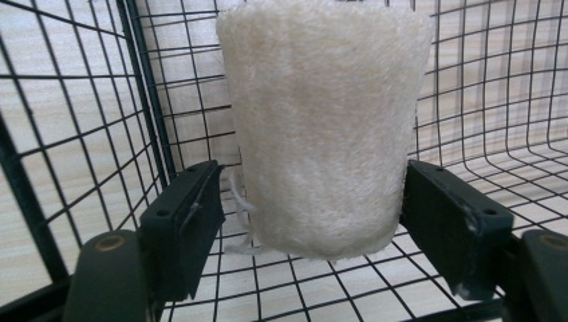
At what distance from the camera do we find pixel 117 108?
0.409ft

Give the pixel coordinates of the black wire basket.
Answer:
[81,134]

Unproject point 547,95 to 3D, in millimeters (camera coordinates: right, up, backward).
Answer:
(145, 36, -159)

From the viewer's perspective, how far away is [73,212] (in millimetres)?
134

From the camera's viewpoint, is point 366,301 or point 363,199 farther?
point 366,301

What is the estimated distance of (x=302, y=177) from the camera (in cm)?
7.1

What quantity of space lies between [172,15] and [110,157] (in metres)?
0.07

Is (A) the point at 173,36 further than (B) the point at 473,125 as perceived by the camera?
No

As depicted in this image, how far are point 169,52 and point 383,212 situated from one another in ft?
0.34

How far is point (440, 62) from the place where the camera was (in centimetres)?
14.3

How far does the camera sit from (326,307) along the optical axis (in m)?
0.17

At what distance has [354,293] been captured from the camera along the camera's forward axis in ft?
0.57

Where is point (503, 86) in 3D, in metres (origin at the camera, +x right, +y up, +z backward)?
(0.116, 0.040, -0.153)

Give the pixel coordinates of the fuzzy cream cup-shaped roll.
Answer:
[324, 126]

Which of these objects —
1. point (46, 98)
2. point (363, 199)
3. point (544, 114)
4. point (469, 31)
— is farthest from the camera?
point (544, 114)

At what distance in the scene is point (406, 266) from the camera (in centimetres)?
17.4

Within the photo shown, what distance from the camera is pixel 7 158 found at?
48 millimetres

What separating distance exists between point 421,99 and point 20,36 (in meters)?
0.18

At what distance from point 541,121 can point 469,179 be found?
0.05 metres
